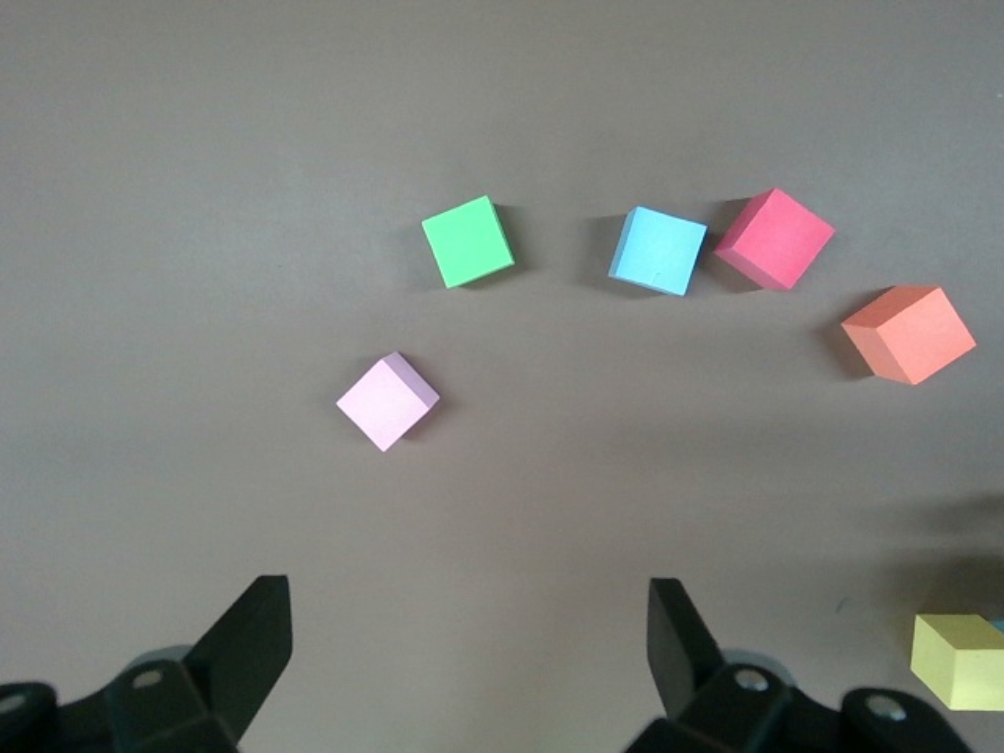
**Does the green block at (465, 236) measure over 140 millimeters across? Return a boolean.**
False

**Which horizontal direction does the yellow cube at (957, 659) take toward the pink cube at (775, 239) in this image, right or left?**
Left

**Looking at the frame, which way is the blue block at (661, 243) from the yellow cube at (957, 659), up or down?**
Up

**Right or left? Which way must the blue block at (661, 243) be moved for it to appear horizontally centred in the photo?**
Left

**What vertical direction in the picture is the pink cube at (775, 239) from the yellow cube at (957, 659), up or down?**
Up

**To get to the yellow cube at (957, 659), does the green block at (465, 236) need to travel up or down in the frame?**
Down

